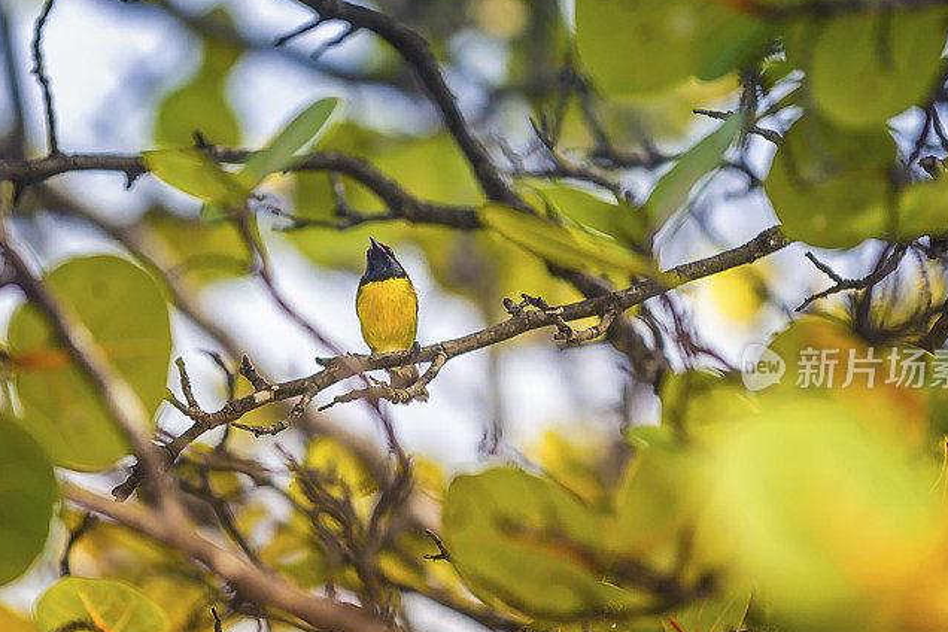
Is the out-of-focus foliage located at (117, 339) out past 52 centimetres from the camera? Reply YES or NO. YES.
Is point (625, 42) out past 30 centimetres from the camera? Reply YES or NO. YES.
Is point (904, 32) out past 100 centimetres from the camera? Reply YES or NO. NO.
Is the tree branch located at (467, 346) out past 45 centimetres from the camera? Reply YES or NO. YES.
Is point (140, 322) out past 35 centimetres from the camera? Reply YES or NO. YES.
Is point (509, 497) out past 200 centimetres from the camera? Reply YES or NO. NO.
